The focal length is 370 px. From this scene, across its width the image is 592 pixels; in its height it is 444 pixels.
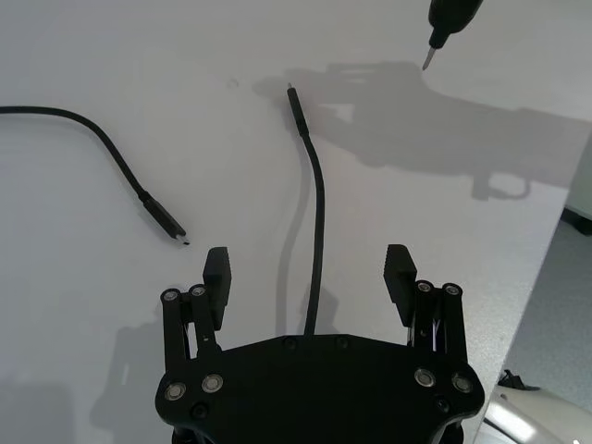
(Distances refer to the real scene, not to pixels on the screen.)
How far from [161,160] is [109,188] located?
0.037 meters

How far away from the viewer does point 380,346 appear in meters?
0.110

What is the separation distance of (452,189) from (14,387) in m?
0.277

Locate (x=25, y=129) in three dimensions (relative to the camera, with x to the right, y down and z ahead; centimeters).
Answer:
(-18.5, -6.4, 24.7)

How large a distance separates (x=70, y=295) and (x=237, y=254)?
93 millimetres

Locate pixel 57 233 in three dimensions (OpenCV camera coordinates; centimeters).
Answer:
(-14.1, 0.6, 21.5)

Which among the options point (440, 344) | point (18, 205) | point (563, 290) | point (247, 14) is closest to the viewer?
point (440, 344)

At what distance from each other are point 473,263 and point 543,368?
3.417ft

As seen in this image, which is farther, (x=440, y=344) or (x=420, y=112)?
(x=420, y=112)

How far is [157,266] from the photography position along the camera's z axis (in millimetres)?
209

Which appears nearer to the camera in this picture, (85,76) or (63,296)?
(63,296)

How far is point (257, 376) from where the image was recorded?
0.332 feet

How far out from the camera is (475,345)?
0.678 feet

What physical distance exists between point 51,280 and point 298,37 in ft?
0.844

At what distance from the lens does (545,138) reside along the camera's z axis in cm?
27.8

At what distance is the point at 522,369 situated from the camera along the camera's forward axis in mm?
995

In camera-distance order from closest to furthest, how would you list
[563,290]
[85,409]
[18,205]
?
[85,409]
[18,205]
[563,290]

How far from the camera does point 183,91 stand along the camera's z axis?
0.883 ft

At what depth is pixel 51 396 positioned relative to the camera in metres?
0.176

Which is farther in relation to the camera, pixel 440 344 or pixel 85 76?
pixel 85 76

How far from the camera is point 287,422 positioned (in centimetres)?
8.9

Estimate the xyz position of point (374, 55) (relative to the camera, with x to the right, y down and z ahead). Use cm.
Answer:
(6.6, -14.0, 30.2)

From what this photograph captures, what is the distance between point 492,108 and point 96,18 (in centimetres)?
33.0
